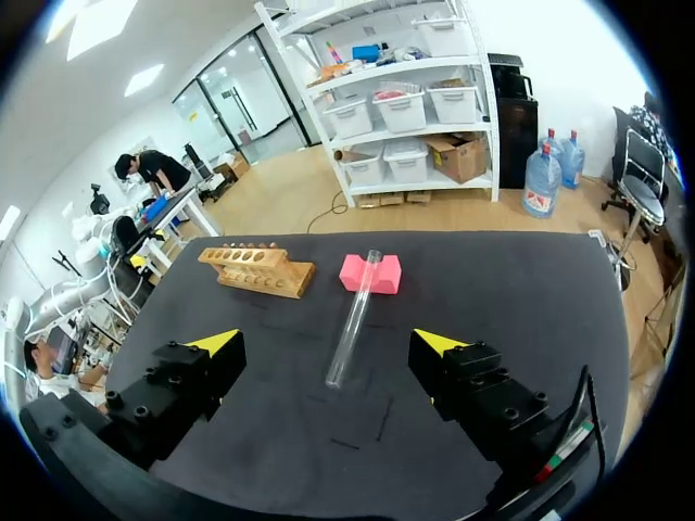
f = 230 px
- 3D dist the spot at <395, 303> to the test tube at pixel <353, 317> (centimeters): 6.2
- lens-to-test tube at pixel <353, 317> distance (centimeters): 30.1
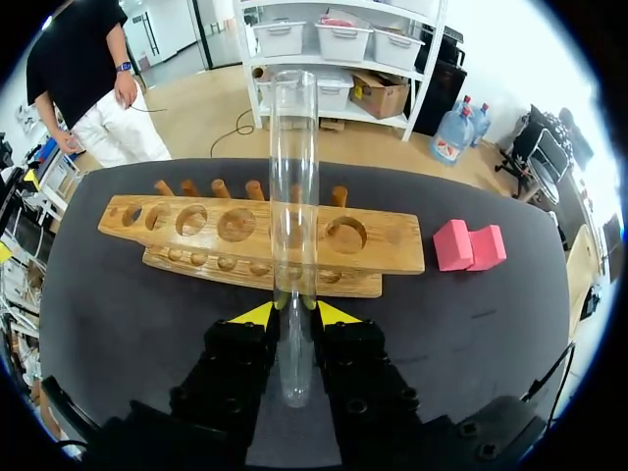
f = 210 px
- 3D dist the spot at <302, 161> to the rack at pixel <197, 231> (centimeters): 7.3
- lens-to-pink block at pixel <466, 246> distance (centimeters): 15.2
